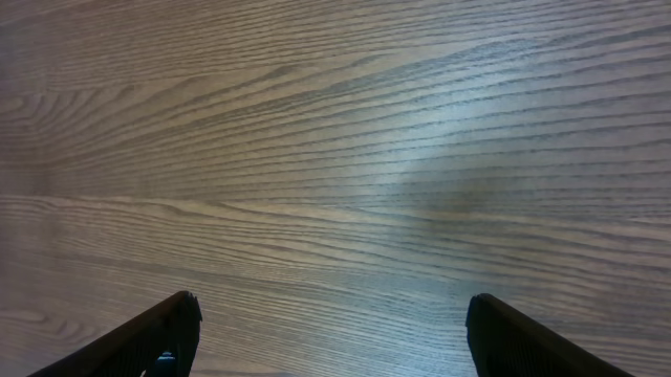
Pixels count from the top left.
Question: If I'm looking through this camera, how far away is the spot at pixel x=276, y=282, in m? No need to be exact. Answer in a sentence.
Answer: The spot at pixel x=276, y=282 is at a depth of 0.32 metres.

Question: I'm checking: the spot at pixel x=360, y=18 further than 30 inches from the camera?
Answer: no

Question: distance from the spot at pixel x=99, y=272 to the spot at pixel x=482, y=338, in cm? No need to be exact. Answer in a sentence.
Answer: The Euclidean distance from the spot at pixel x=99, y=272 to the spot at pixel x=482, y=338 measures 45 centimetres.

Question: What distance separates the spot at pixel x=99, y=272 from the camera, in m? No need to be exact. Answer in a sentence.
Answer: Along the camera's viewing axis, the spot at pixel x=99, y=272 is 0.40 metres out.

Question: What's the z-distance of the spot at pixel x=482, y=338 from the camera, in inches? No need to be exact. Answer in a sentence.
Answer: Along the camera's viewing axis, the spot at pixel x=482, y=338 is 3 inches out.

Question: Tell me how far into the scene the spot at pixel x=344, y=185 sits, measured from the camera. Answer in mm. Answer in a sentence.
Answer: In this image, the depth of the spot at pixel x=344, y=185 is roughly 282 millimetres.

